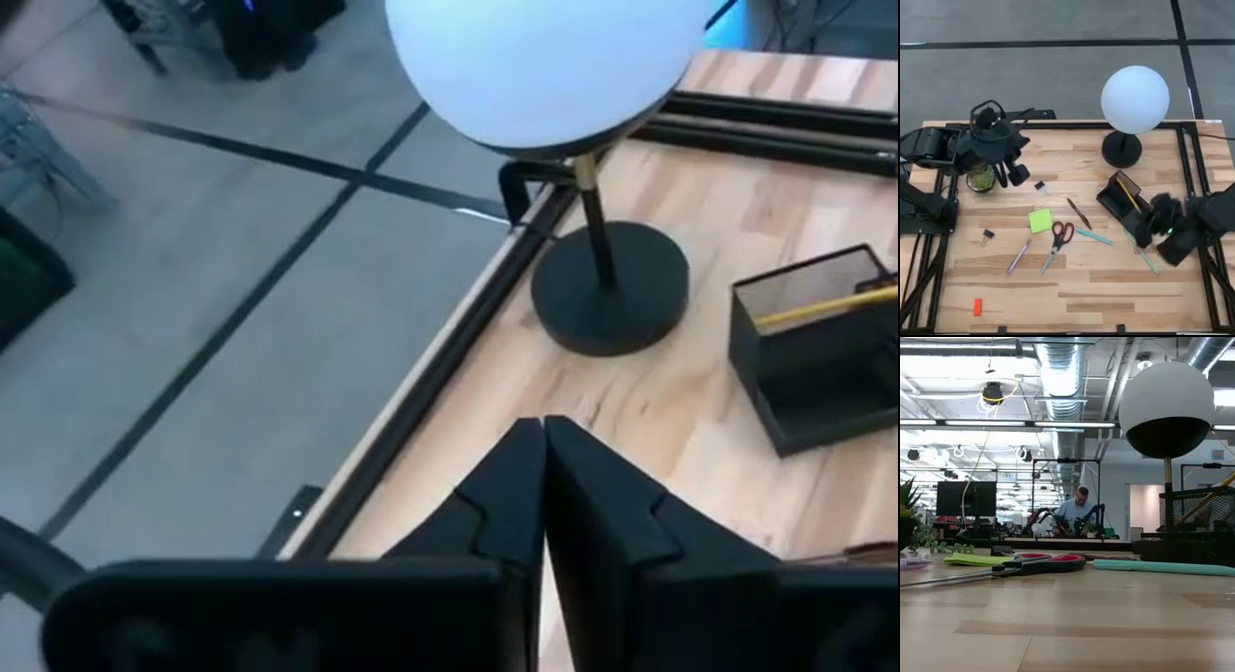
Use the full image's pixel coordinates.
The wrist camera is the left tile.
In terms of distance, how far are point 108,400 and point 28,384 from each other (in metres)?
0.438

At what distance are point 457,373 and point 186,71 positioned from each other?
11.975 ft

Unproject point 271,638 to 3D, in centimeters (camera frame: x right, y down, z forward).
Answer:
(-1.0, 1.8, 3.6)

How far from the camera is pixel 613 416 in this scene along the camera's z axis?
1.719 feet

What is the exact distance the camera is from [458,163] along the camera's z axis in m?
2.287

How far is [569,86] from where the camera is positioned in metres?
0.334

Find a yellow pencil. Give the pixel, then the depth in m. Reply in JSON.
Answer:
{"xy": [877, 295], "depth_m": 0.405}

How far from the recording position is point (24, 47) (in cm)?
421.8

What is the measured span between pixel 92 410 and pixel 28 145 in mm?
1348

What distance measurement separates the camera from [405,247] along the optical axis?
2095 mm

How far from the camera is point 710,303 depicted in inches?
22.03

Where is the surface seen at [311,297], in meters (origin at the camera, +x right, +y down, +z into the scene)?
(-0.462, -0.130, 2.092)

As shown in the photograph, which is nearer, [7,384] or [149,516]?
[149,516]

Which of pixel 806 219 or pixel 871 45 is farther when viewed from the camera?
pixel 871 45

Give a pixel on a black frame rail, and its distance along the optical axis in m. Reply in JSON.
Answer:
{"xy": [447, 355], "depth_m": 0.608}

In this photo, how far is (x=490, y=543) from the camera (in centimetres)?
6.2

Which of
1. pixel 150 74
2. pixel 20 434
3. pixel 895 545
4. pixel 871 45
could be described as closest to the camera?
pixel 895 545

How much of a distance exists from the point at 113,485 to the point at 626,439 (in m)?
1.822

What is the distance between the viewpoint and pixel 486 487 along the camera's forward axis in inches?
2.98
